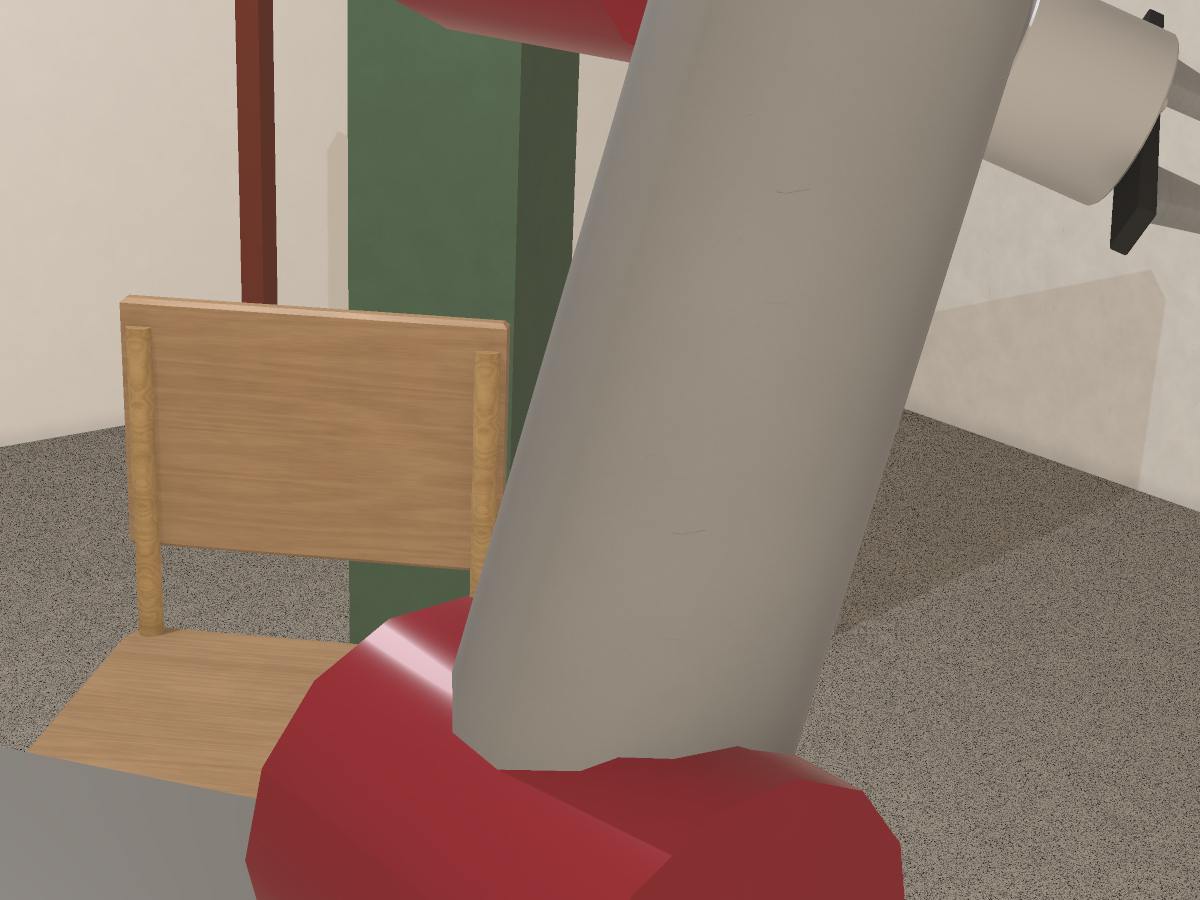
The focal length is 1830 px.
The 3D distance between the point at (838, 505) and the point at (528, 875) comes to 0.10 m.
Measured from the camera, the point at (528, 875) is 0.38 m away.
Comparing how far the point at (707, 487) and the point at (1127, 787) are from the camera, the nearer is the point at (707, 487).
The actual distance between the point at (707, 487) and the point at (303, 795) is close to 0.12 m.
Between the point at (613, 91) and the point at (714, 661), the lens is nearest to the point at (714, 661).
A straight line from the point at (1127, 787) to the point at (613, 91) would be 2.62 m long.
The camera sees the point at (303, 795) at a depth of 0.43 m.
